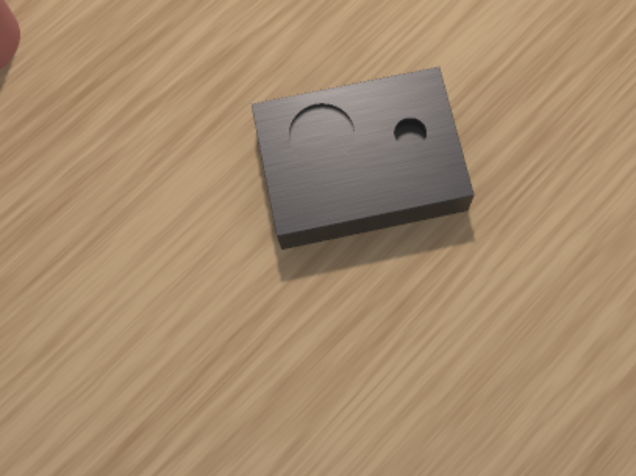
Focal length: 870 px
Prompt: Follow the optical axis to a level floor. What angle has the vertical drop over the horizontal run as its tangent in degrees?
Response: 75 deg

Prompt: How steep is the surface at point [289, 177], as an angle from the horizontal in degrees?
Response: 0 deg

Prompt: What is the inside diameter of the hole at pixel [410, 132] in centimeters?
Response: 2.2cm

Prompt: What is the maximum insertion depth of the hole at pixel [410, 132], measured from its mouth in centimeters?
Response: 1.2cm

